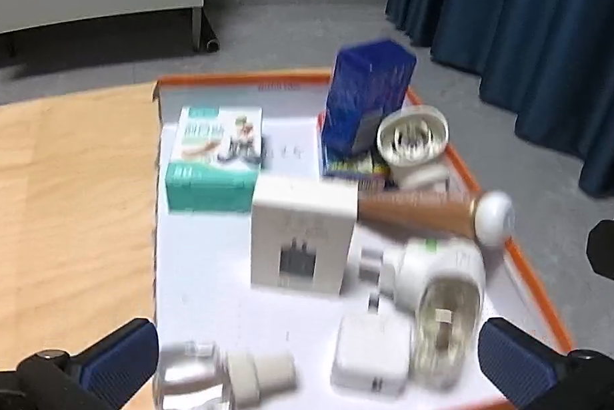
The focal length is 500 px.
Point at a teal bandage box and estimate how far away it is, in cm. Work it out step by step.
Location: (216, 158)
Endpoints: (170, 158), (261, 160)
Apparent size = sqrt((261 - 170)^2 + (160 - 158)^2) = 91 px
Physical size: about 6.8 cm
Distance from the camera = focal length * physical size / apparent size = 500 * 6.8 / 91 = 37.4 cm
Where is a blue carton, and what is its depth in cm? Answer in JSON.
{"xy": [372, 73], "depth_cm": 34.6}
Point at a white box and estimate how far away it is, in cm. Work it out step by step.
Location: (301, 221)
Endpoints: (250, 228), (350, 240)
Apparent size = sqrt((350 - 250)^2 + (240 - 228)^2) = 101 px
Physical size: about 5.6 cm
Distance from the camera = focal length * physical size / apparent size = 500 * 5.6 / 101 = 27.7 cm
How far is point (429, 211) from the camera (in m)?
0.322
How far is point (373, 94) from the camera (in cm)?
36.0
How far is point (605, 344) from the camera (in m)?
0.783
